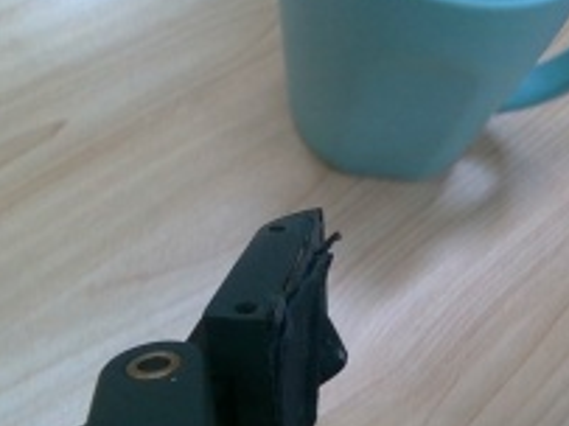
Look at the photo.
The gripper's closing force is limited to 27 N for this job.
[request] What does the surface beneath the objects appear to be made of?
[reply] The surface appears to be made of light-coloured wood or a wood-effect material.
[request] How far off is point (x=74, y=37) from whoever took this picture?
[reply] 24.6 cm
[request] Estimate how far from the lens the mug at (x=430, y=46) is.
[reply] 15.4 cm
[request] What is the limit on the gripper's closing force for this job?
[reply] 27 N
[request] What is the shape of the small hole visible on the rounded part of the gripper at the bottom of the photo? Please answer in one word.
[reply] Round
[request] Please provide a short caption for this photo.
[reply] Black gripper near a blue mug
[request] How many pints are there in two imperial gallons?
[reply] 16 pints
